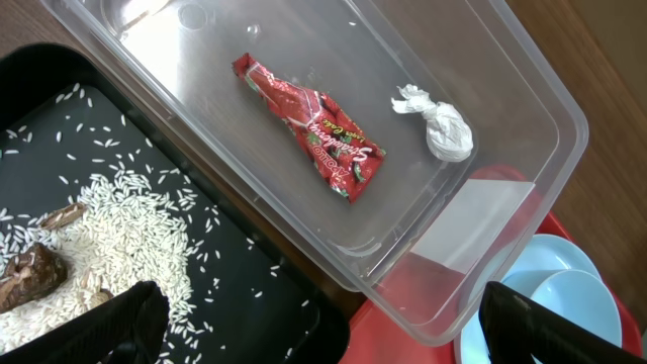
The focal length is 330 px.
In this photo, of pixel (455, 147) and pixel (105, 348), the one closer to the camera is pixel (105, 348).
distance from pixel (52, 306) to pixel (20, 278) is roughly 3.0 cm
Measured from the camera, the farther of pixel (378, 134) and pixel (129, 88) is pixel (378, 134).
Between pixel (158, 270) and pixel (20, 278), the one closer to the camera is pixel (20, 278).
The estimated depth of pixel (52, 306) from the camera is 20.4 cm.
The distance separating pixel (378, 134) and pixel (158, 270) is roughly 19.9 cm.
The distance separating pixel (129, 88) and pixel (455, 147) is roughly 25.0 cm.
